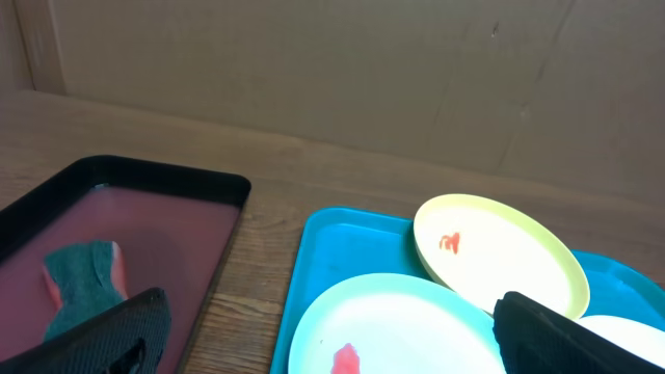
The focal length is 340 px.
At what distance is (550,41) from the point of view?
1.723ft

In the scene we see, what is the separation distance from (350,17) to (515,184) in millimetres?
403

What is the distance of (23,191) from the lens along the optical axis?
35.9cm

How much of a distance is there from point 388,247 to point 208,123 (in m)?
0.402

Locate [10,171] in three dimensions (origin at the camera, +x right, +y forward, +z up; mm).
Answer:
(-372, 384, 19)

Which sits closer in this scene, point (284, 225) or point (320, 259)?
point (320, 259)

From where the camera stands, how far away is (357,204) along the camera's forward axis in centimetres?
45.3

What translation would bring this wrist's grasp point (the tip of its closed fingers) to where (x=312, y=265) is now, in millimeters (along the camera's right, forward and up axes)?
(-21, 242, -43)

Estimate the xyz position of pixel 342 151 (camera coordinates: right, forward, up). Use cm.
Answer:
(1.4, 59.1, 6.4)

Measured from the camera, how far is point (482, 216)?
429mm

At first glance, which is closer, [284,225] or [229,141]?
[284,225]

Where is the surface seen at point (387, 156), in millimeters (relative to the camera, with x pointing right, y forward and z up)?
(95, 606, 57)

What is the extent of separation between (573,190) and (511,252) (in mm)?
329

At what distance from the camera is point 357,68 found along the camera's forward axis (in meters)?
0.558

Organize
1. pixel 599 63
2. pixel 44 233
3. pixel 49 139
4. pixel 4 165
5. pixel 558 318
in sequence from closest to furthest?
pixel 558 318 → pixel 44 233 → pixel 4 165 → pixel 49 139 → pixel 599 63

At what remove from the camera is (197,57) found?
1.839ft

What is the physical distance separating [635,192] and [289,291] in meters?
0.715

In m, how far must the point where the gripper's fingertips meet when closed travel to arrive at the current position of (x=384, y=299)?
0.226

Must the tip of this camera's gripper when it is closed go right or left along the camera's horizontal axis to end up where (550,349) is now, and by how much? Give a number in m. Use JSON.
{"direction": "right", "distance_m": 0.048}

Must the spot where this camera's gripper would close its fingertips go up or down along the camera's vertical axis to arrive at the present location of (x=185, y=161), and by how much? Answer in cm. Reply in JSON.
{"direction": "up", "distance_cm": 7.1}

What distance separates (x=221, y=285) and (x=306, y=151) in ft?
1.013

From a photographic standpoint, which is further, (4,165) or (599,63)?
(599,63)

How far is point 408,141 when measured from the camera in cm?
61.4

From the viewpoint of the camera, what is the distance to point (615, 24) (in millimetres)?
510

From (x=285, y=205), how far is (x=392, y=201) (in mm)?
153

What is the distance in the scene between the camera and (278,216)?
15.79 inches

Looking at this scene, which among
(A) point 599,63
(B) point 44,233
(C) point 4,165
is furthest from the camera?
(A) point 599,63
